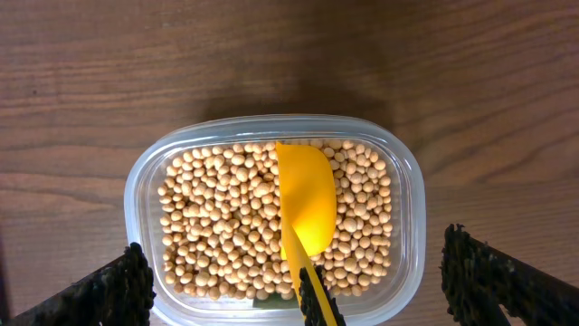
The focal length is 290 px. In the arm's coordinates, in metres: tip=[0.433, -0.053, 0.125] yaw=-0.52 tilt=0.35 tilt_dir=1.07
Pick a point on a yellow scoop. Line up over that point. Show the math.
Yellow scoop: at (306, 177)
Spot straight below the gripper: (287, 226)
Gap right in the image ~ 0.009 m
Gap up in the image ~ 0.023 m
Image right, in the arm's axes = (cos(yaw), sin(yaw)) = (cos(-0.52), sin(-0.52)) = (0.868, -0.497)
Image up, in the arm's axes = (-sin(yaw), cos(yaw)) = (0.497, 0.868)
Move = gap right * image right + gap up * image up = 0.009 * (0.868, -0.497) + 0.023 * (0.497, 0.868) = (0.019, 0.015) m
New position = tip + move = (0.433, -0.053) + (0.019, 0.015) = (0.452, -0.038) m
Distance to move = sqrt(0.019**2 + 0.015**2) = 0.024 m
Lined up to begin with (within 0.02 m)? 0.024 >= 0.02, so no
